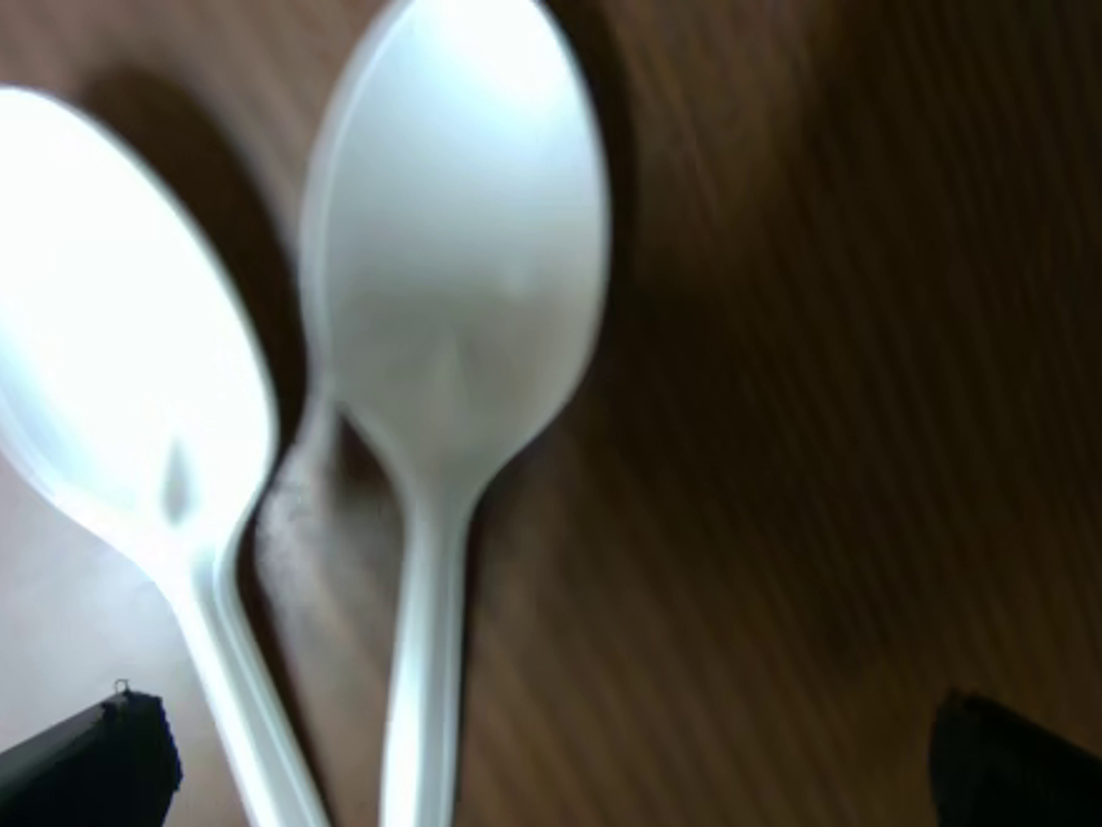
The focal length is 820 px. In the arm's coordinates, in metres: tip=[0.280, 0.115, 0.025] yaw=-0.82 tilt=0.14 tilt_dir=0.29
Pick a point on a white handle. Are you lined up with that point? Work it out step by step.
White handle: pixel (427, 660)
Spot straight below the gripper: (523, 586)
Gap right in the picture ≈ -0.016 m
Gap up in the picture ≈ -0.013 m
Picture right, in the arm's axes = (cos(yaw), sin(yaw)) = (cos(-0.82), sin(-0.82)) = (0.682, -0.731)
Picture up, in the arm's axes = (-sin(yaw), cos(yaw)) = (0.731, 0.682)
Move = gap right × picture right + gap up × picture up = -0.016 × (0.682, -0.731) + (-0.013) × (0.731, 0.682) = (-0.020, 0.003) m
Goal = tip + move = (0.280, 0.115) + (-0.020, 0.003) = (0.260, 0.118) m
Distance to move = √((-0.020)² + 0.003²) = 0.02022 m
Lined up (within 0.02 m)? 0.02022 ≥ 0.02, so no
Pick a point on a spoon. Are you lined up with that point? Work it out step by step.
Spoon: pixel (103, 362)
Spot straight below the gripper: (523, 586)
Gap right in the picture ≈ -0.056 m
Gap up in the picture ≈ 0.038 m
Picture right, in the arm's axes = (cos(yaw), sin(yaw)) = (cos(-0.82), sin(-0.82)) = (0.682, -0.731)
Picture up, in the arm's axes = (-sin(yaw), cos(yaw)) = (0.731, 0.682)
Move = gap right × picture right + gap up × picture up = -0.056 × (0.682, -0.731) + 0.038 × (0.731, 0.682) = (-0.010, 0.067) m
Goal = tip + move = (0.280, 0.115) + (-0.010, 0.067) = (0.270, 0.182) m
Distance to move = √((-0.010)² + 0.067²) = 0.068 m
Lined up (within 0.02 m)? 0.068 ≥ 0.02, so no
